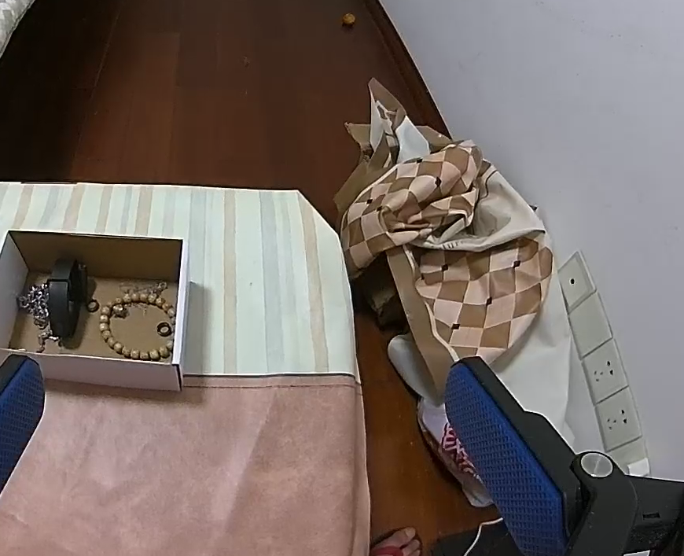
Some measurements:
Input: Which one is more in the foreground, the spot at pixel 317,411 or the spot at pixel 392,204? Return JSON.
Output: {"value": "spot at pixel 317,411"}
Input: Estimate how far from the lens the spot at pixel 300,158 is. Use mm. Return JSON.
Output: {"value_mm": 1202}
Input: For this image, determine the depth of the spot at pixel 297,135. Use mm. Return JSON.
Output: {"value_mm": 1243}
